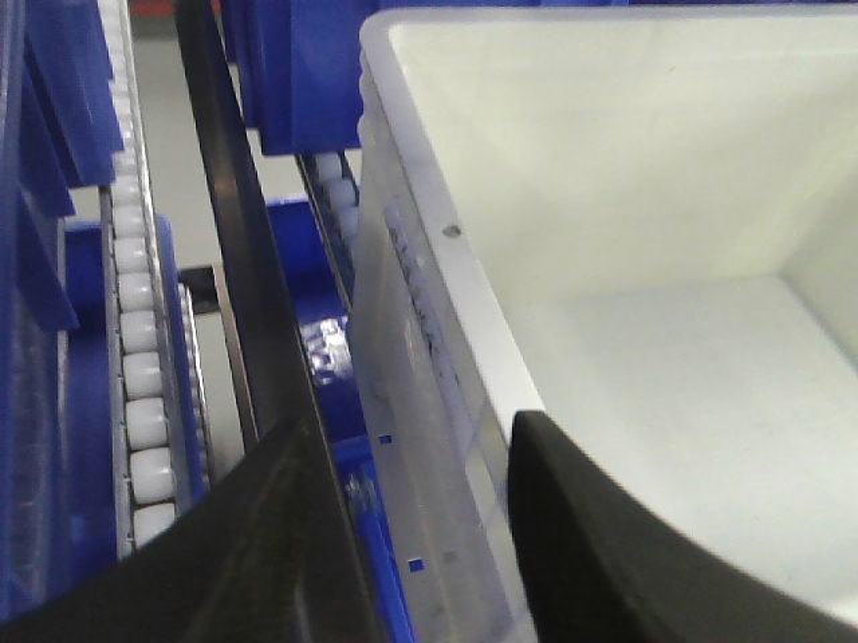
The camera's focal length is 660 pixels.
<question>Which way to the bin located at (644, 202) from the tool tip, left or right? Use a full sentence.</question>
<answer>The bin located at (644, 202) is positioned to the gripper's right.</answer>
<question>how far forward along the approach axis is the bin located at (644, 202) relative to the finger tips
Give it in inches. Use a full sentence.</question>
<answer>Looking down the gripper's axis, the fingertips are behind the bin located at (644, 202) by 12.9 inches.</answer>
